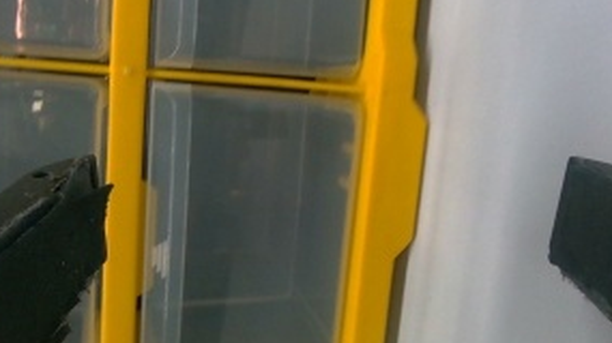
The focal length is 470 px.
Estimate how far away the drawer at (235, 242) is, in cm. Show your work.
Real size ≈ 8.2 cm
Endpoints: (147, 238), (345, 247)
Size in the image = √((345 - 147)² + (247 - 238)²) = 198 px
Distance from the camera = focal length × real size / size in the image = 470 × 8.2 / 198 = 19.5 cm
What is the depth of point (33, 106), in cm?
15.8
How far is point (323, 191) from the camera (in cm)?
19.4
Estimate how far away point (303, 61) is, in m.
0.185
